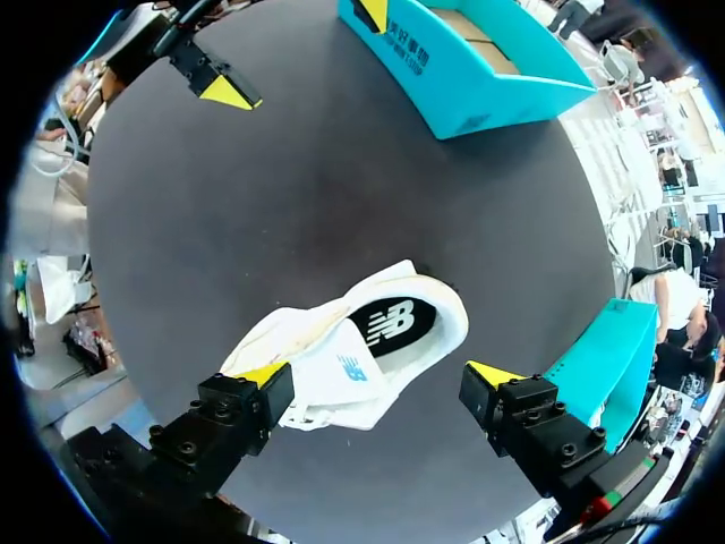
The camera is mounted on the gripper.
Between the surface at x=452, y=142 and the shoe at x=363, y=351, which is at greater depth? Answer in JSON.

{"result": "surface at x=452, y=142"}

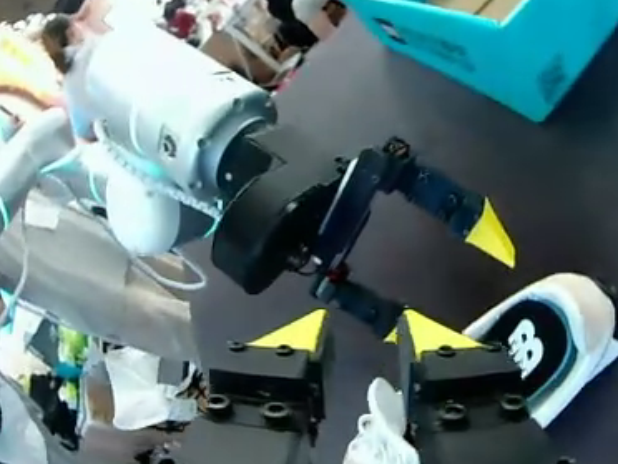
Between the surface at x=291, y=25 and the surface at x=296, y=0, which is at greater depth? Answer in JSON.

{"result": "surface at x=291, y=25"}

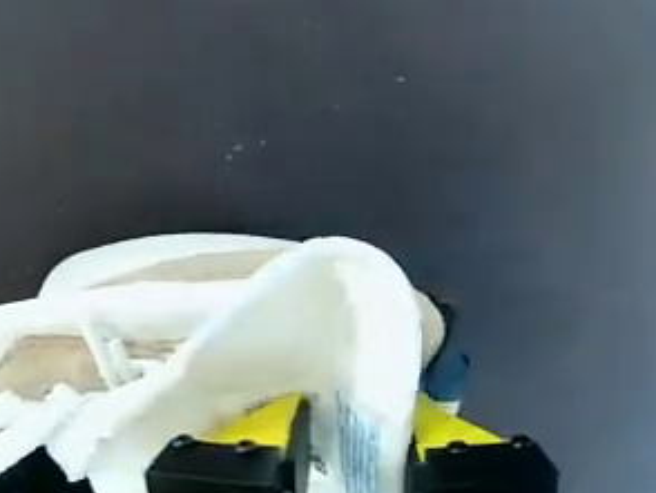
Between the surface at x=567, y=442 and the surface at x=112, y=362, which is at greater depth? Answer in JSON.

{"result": "surface at x=567, y=442"}

